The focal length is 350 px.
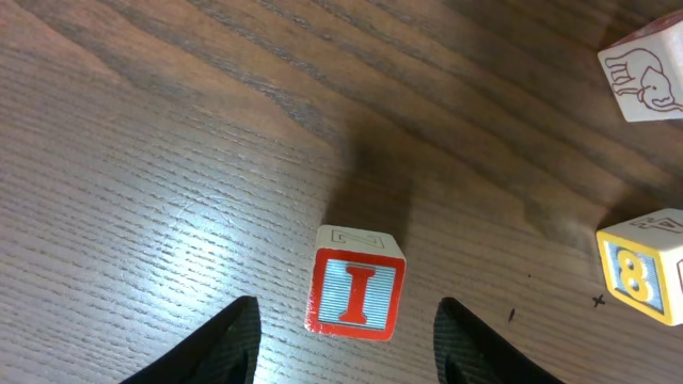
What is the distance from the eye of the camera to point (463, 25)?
0.131 meters

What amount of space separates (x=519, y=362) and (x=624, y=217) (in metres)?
0.122

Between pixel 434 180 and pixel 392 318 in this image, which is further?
pixel 434 180

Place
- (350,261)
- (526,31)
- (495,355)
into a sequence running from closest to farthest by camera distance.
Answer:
(495,355) → (350,261) → (526,31)

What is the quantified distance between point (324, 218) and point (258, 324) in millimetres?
52

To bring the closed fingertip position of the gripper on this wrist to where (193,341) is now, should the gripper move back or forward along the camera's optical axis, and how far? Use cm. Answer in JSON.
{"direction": "back", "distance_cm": 2.8}

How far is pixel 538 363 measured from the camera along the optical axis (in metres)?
0.152

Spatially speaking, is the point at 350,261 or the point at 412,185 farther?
the point at 412,185

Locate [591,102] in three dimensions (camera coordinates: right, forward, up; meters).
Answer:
(0.098, 0.136, 0.036)

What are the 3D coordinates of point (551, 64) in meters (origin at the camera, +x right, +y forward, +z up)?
(0.080, 0.134, 0.050)

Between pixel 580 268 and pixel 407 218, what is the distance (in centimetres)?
7.8

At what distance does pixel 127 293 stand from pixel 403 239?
0.380ft

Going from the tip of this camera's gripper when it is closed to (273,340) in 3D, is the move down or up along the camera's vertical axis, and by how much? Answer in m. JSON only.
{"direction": "down", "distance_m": 0.029}

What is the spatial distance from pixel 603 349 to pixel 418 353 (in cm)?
8.3

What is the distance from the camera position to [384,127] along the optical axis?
135mm

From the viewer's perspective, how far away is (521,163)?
139 millimetres

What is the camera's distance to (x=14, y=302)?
0.141 meters

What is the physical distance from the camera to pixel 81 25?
4.97 inches

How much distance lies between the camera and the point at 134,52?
12.8 centimetres

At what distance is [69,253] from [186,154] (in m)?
0.063

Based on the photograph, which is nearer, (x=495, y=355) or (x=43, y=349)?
(x=495, y=355)

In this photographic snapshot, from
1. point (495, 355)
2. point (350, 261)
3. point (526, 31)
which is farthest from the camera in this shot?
point (526, 31)

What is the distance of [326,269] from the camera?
0.365ft

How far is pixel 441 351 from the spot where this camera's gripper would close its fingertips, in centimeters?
2.8

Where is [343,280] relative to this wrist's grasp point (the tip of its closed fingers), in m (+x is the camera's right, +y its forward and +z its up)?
(0.001, 0.017, 0.006)

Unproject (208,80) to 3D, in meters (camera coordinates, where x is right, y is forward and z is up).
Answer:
(-0.051, 0.131, 0.042)

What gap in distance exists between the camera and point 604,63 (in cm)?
13.1
